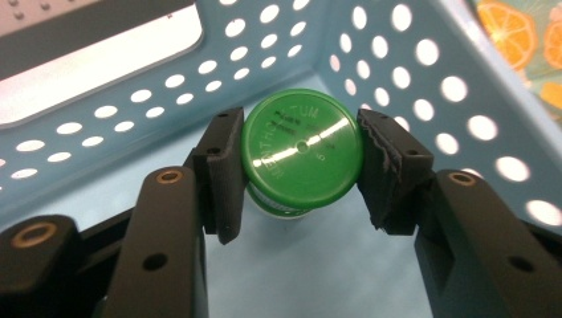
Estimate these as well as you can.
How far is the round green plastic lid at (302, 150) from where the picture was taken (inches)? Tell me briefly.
In camera coordinates, the round green plastic lid at (302, 150) has a depth of 3.4 inches.
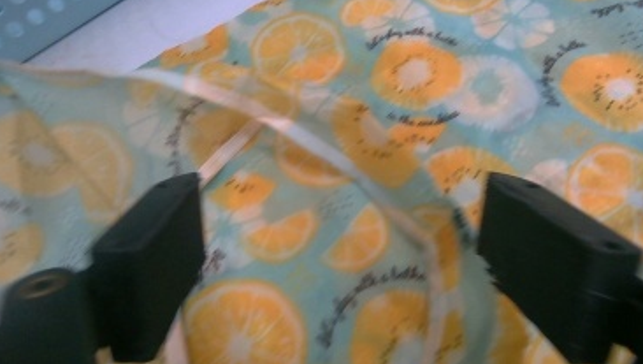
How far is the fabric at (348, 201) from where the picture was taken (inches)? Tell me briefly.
In camera coordinates, the fabric at (348, 201) has a depth of 6.9 inches.
